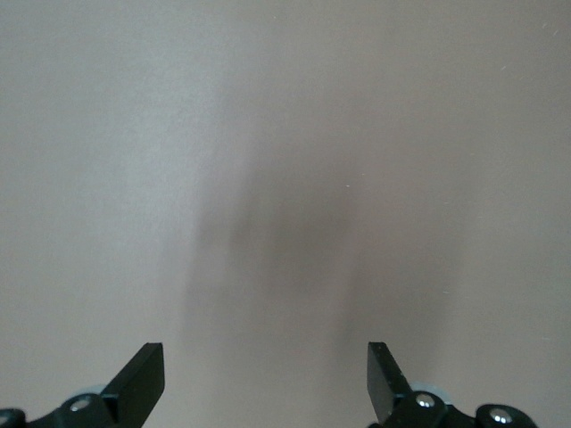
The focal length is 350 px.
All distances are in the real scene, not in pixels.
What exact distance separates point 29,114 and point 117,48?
0.279 ft

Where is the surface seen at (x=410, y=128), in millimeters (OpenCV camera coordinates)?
(118, -86, 331)

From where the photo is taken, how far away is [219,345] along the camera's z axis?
31.8cm

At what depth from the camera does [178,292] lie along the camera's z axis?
1.000 feet

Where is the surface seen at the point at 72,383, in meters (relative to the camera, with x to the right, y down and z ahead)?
(-0.186, 0.143, 0.296)

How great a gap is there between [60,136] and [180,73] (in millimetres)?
108

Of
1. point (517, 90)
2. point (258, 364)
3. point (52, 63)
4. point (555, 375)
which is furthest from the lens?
point (555, 375)

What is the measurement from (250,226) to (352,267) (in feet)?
0.352

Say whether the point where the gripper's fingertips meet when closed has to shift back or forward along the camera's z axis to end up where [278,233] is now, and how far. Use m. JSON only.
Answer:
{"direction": "forward", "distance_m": 0.152}

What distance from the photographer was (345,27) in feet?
1.009

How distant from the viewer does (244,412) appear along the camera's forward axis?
33.0 centimetres

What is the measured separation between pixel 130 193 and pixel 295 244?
15.0cm

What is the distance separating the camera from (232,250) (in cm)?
31.0

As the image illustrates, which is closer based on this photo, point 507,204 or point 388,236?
point 388,236

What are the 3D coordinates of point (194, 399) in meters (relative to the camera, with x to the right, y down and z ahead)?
(-0.087, 0.168, 0.319)

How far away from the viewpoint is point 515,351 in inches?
15.16

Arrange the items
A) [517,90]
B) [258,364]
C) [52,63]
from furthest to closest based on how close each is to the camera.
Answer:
[517,90] → [258,364] → [52,63]

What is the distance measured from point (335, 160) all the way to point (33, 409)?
338 mm

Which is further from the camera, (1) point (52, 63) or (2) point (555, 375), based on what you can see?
(2) point (555, 375)

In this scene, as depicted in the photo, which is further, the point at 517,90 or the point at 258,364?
the point at 517,90

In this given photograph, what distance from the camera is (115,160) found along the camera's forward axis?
28.3 centimetres

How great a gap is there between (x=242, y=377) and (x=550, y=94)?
422 mm

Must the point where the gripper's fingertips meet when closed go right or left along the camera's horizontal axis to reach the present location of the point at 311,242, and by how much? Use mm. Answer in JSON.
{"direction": "right", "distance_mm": 32}

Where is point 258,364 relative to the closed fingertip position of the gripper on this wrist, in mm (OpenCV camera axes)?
(-18, 77, 163)

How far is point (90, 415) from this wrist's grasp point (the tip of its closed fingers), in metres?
0.081

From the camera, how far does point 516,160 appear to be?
0.357 meters

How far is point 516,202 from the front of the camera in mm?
363
